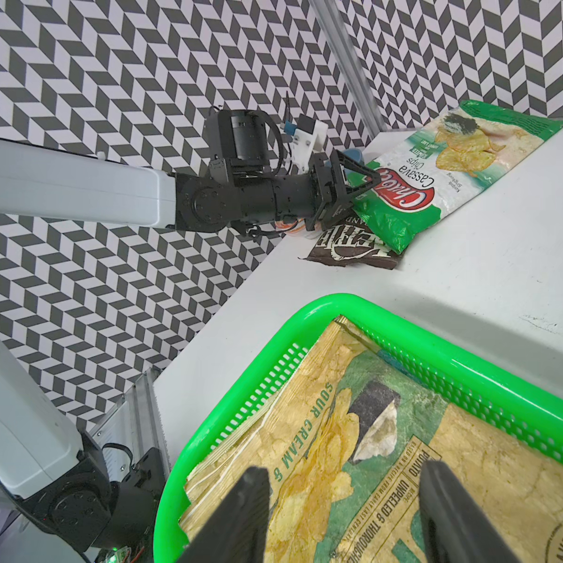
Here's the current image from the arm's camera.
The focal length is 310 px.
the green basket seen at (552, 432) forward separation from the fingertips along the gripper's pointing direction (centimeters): 6
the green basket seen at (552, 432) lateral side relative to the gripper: right
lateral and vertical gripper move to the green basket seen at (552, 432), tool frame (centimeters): right 13, then down 5
